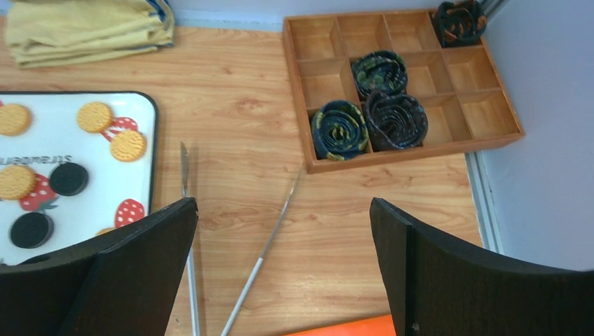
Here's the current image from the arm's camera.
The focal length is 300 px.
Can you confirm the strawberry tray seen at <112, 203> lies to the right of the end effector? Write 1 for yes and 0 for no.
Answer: 0
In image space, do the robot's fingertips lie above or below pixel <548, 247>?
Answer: above
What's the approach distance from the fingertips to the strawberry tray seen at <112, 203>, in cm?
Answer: 15
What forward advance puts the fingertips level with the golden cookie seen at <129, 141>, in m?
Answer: 0.23
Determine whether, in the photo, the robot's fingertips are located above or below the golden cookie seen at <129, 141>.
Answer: below
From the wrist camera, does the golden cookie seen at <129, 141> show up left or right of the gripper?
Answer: left
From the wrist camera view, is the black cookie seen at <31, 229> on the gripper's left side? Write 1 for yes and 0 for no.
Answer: 1
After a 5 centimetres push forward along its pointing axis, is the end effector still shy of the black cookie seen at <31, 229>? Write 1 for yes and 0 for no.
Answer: 1
